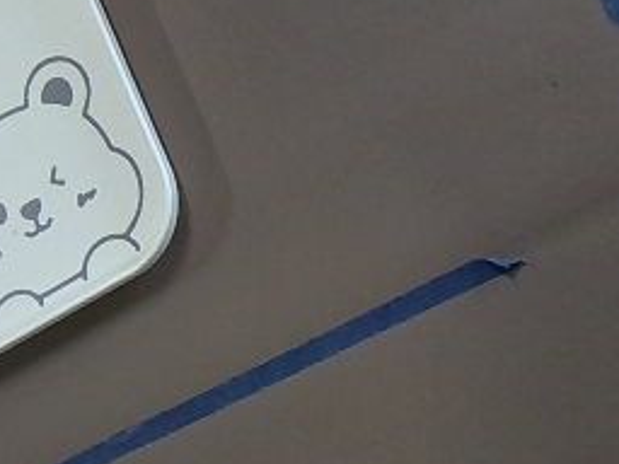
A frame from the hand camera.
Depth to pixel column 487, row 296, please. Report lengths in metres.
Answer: I'd estimate 0.423 metres.
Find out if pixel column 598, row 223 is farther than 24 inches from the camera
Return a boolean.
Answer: False
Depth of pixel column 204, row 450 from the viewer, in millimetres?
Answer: Its depth is about 472 millimetres.
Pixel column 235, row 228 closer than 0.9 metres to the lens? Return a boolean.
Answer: True
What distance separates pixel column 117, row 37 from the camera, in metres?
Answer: Estimated at 0.500 metres.
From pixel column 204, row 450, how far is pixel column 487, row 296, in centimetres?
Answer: Straight line: 13.9 centimetres.
